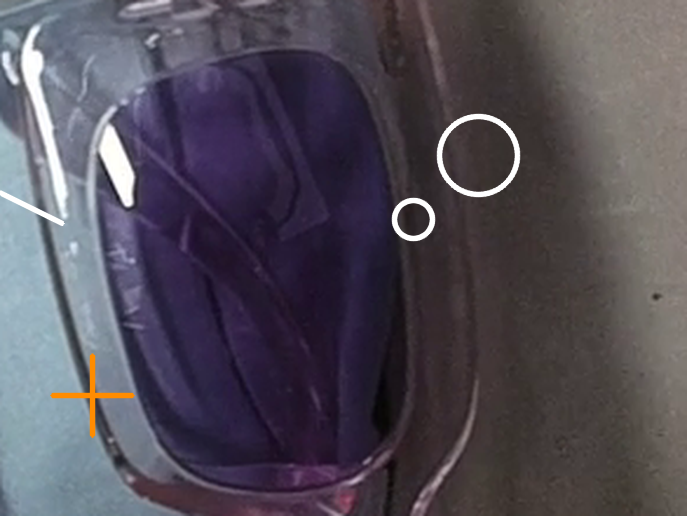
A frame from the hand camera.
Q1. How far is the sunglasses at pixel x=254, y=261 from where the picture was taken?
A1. 88 millimeters

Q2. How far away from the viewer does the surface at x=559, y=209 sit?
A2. 97 millimeters

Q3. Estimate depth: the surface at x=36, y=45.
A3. 80 millimeters

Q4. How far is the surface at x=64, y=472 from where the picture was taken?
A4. 99 millimeters

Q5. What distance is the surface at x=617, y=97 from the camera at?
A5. 86 millimeters

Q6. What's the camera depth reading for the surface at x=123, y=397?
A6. 85 millimeters

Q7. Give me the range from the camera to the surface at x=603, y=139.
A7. 89 millimeters

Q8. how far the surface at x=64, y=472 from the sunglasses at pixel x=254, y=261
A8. 40 millimeters

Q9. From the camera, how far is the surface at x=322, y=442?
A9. 95 millimeters

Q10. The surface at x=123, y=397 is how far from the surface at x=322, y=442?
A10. 25 millimeters

